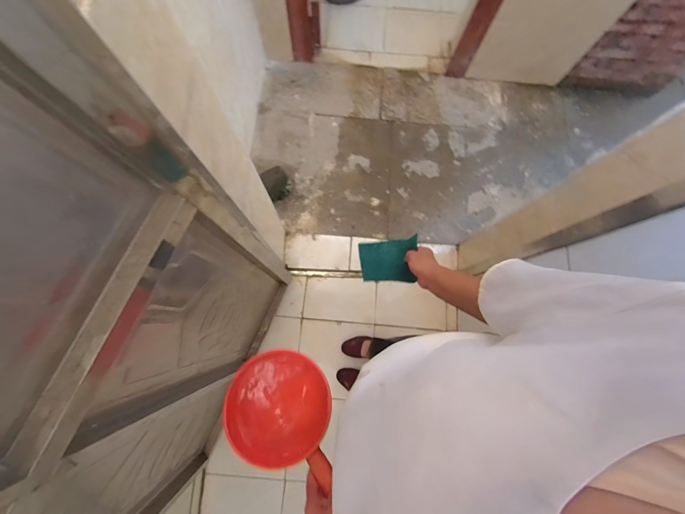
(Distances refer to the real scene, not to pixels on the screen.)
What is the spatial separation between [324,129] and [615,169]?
3.646 ft

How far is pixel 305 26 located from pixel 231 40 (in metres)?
0.441

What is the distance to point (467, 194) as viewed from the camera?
1.379 meters

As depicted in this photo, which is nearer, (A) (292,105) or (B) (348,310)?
(B) (348,310)

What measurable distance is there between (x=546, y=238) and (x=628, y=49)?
1.160m

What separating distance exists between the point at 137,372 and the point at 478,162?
146.6cm

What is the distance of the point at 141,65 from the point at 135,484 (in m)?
0.773

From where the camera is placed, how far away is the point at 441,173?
1.385 m

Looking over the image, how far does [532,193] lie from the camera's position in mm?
1377

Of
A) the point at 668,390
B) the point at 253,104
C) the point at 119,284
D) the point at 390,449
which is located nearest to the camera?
the point at 668,390

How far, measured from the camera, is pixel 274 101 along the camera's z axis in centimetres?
145.8

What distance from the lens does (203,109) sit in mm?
510

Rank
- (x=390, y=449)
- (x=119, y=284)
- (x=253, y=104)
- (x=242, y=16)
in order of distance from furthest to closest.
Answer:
(x=253, y=104)
(x=242, y=16)
(x=119, y=284)
(x=390, y=449)

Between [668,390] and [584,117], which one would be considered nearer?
[668,390]

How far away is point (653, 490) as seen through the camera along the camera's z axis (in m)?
0.132

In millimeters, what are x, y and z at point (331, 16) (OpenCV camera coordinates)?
(-55, -1179, 1510)

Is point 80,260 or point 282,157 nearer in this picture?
point 80,260

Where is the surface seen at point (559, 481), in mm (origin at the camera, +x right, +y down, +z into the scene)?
(109, 113, 155)

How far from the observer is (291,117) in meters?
1.425

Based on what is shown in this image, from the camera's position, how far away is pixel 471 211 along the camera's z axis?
1.369 meters

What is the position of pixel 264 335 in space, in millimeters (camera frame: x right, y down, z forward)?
(-292, 295, 1152)

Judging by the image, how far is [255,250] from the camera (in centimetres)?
66.8

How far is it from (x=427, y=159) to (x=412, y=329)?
76.1 cm
